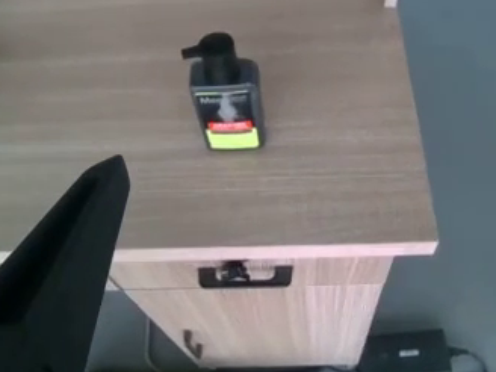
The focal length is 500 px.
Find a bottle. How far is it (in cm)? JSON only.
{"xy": [224, 74], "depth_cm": 43.1}
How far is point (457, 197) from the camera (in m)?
1.310
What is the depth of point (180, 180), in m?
0.514
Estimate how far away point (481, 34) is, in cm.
161.7
